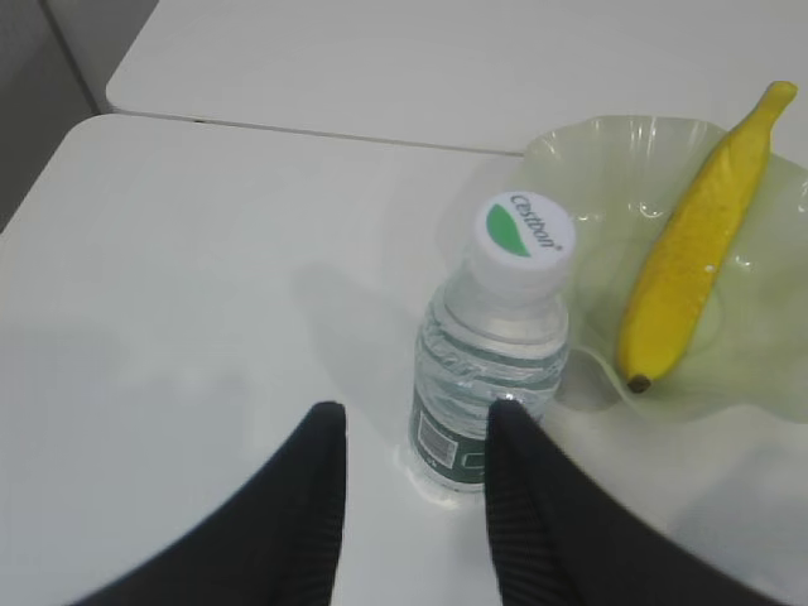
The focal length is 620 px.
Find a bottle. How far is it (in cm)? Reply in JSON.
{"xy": [493, 337], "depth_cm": 21.7}
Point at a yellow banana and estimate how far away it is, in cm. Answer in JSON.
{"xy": [679, 270], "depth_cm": 36.4}
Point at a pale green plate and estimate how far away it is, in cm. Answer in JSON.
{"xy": [619, 171], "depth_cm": 41.9}
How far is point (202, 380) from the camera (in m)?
0.351
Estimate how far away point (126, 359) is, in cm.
35.7
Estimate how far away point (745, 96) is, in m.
0.524
